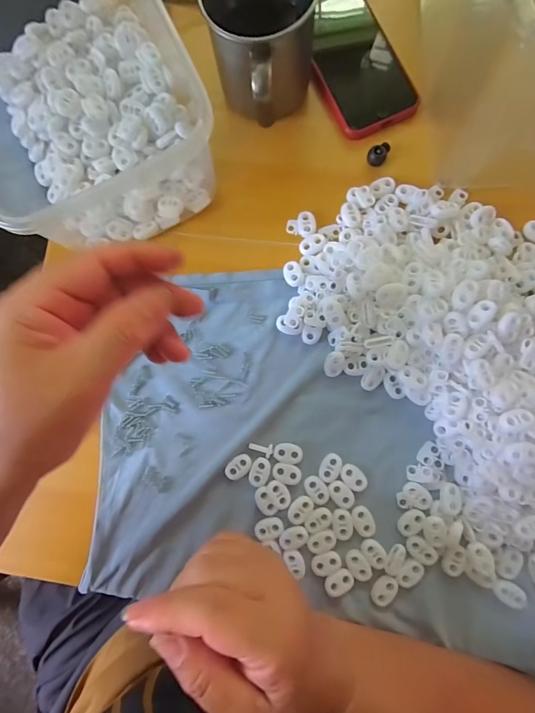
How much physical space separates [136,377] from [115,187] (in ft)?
0.467

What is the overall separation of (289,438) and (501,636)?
0.676 feet

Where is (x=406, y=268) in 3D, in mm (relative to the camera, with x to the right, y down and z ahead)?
(104, -66, 260)

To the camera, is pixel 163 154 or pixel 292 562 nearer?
pixel 292 562

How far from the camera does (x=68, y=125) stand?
0.951 feet

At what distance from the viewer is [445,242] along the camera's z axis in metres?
0.272

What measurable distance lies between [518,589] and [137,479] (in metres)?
0.294

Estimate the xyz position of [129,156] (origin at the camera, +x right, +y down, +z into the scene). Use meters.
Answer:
(-0.115, -0.167, 0.288)

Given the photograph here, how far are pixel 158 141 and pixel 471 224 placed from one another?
26.2 cm

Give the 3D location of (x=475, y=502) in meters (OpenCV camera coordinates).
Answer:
(0.150, 0.105, 0.249)

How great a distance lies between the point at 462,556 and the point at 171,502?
0.221 m

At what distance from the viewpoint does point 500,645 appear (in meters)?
0.250

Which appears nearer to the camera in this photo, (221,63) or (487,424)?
(487,424)

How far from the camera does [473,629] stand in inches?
9.98

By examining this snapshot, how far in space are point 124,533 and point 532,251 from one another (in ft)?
1.292

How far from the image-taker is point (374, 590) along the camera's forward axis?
0.257 meters

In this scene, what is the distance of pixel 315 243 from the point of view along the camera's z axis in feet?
0.933

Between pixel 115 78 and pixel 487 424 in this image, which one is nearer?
pixel 487 424

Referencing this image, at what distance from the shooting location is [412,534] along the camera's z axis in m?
0.257

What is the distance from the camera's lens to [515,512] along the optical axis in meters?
0.239

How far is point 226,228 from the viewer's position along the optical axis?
1.043ft
